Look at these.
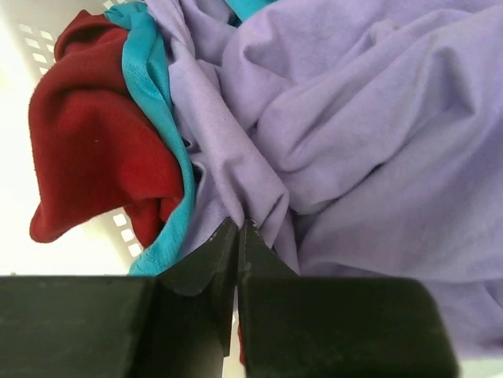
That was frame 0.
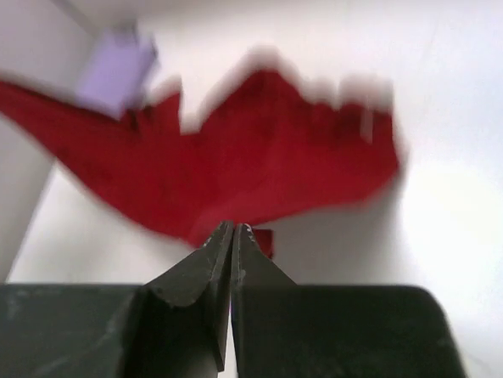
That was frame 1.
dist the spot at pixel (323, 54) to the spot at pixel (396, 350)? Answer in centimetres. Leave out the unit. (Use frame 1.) 54.9
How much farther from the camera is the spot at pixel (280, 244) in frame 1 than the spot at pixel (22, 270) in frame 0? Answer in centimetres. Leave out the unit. 13.9
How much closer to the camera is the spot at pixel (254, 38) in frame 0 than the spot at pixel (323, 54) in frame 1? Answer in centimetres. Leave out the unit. 36.9
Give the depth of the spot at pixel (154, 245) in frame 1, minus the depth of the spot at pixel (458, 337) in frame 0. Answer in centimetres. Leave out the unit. 40.5
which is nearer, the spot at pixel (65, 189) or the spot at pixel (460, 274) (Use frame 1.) spot at pixel (460, 274)
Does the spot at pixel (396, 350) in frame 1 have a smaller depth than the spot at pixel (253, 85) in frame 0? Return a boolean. true
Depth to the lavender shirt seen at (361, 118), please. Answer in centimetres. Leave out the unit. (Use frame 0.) 13.7
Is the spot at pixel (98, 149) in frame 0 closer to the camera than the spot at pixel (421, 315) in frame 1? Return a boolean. false
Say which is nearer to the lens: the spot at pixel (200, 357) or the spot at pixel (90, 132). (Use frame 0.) spot at pixel (200, 357)
